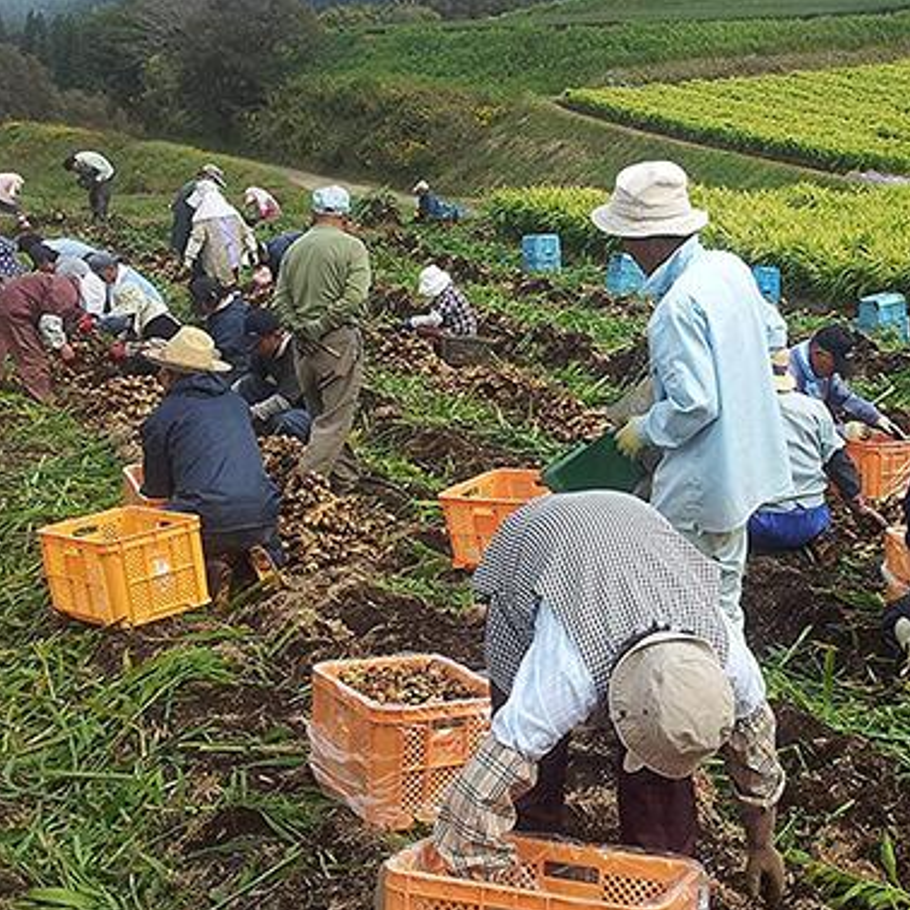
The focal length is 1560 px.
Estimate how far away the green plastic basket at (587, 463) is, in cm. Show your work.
Endpoints: (542, 472), (645, 474)
Actual size ≈ 29.9 cm
Size in the image = √((645 − 542)² + (474 − 472)²) = 103 px
Depth = focal length × actual size ÷ size in the image = 1560 × 29.9 ÷ 103 = 452.9 cm
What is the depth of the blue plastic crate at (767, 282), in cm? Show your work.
Endpoints: (764, 263), (774, 305)
Actual size ≈ 37.7 cm
Size in the image = √((774 − 764)² + (305 − 263)²) = 43 px
Depth = focal length × actual size ÷ size in the image = 1560 × 37.7 ÷ 43 = 1367.7 cm
